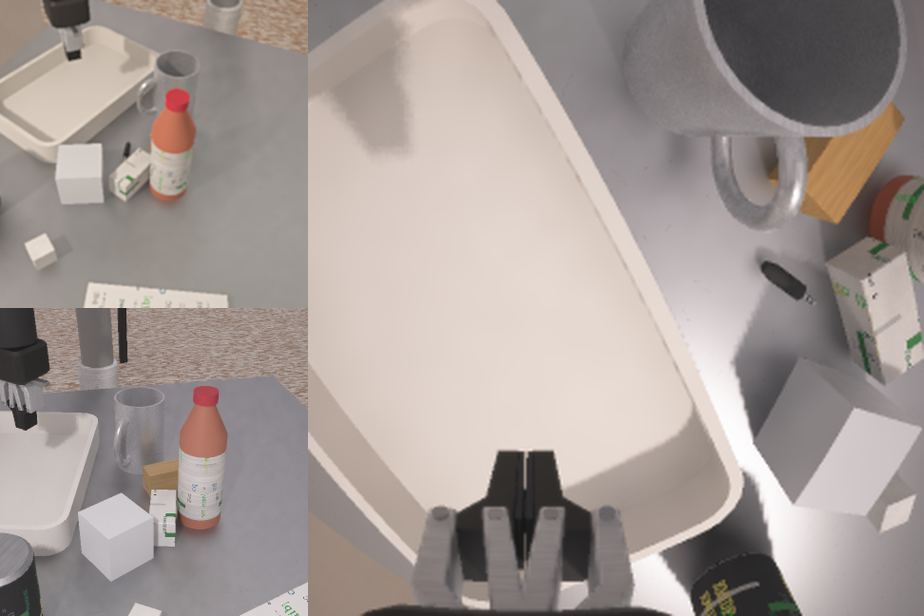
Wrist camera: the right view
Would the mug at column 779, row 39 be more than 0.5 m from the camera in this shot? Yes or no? no
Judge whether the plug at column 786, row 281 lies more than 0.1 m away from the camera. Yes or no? yes
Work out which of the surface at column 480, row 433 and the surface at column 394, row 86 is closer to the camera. the surface at column 394, row 86
